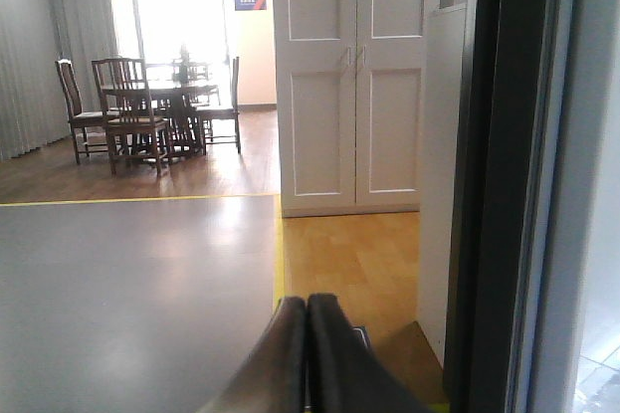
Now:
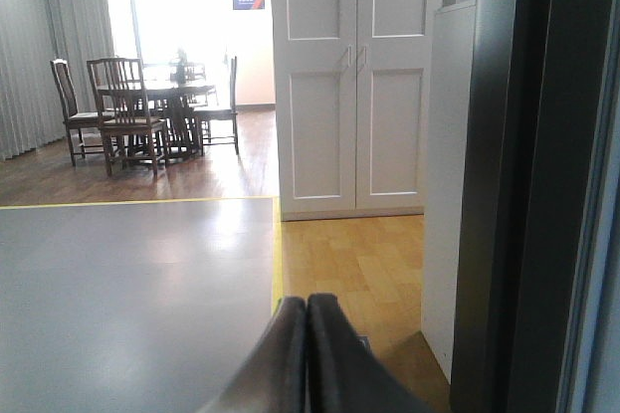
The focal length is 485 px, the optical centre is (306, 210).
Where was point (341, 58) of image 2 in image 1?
[341, 58]
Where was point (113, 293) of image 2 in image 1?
[119, 286]
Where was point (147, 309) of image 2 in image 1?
[152, 301]
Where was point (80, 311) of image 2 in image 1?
[86, 304]
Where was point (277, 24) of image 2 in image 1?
[278, 25]
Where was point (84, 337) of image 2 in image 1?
[90, 328]
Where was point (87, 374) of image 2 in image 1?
[94, 362]
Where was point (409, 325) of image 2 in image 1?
[405, 316]
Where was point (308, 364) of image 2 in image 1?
on the gripper
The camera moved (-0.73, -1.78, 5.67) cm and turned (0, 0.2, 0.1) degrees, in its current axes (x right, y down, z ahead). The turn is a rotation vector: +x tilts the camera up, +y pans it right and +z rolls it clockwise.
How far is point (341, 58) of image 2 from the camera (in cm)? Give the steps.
Same point in image 1: (341, 58)
Lens distortion: small
Corrected for the turn = (341, 58) rotated by (0, -0.2, -0.1) degrees = (339, 58)
Disparity in x = 339 - 341 = -2 px, too small to triangulate
Depth ≈ 239.0 cm
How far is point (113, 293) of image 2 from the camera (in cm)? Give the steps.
Same point in image 1: (119, 286)
Lens distortion: small
Corrected for the turn = (119, 286) rotated by (0, -0.2, -0.1) degrees = (117, 286)
Disparity in y = 286 - 293 = -7 px, too small to triangulate
Depth ≈ 197.6 cm
